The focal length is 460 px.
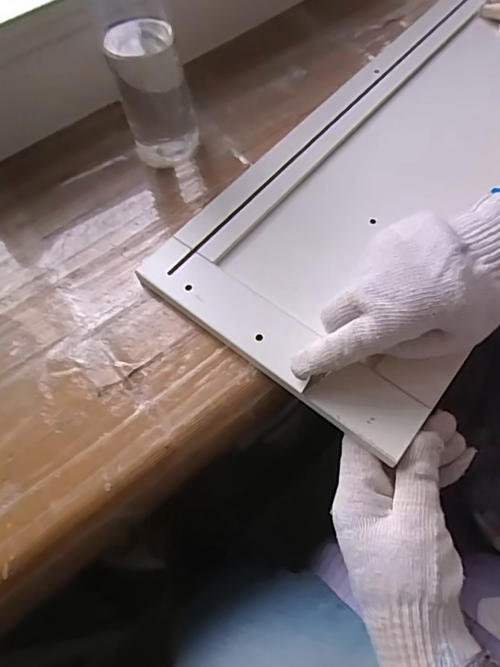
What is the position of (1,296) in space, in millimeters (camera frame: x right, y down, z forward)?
(-180, -28, 348)

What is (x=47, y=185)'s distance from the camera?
395mm

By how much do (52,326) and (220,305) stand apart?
0.12m

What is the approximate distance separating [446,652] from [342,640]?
0.07 meters

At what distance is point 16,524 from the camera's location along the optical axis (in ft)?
0.89

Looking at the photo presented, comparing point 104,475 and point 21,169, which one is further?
point 21,169

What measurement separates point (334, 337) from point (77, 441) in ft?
0.55

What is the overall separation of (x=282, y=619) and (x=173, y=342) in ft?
0.62

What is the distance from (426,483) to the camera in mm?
256

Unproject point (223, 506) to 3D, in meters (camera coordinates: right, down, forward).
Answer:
(-0.040, 0.269, 0.738)

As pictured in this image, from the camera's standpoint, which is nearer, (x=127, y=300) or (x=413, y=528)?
(x=413, y=528)

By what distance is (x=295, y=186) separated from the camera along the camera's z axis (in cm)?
37.0

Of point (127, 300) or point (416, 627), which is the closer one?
point (416, 627)

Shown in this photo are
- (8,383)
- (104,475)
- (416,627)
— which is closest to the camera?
(416,627)

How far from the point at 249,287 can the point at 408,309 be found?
120mm

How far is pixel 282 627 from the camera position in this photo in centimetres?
29.0

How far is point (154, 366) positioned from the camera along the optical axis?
31.1 centimetres

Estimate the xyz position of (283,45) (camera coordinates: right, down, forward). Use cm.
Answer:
(3.7, -30.6, 48.3)

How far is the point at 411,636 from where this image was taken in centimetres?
23.2

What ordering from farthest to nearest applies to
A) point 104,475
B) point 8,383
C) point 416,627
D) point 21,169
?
point 21,169 > point 8,383 > point 104,475 > point 416,627

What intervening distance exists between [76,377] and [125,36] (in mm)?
256

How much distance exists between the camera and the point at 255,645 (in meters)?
0.28

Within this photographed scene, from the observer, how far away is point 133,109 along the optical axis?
1.251 ft
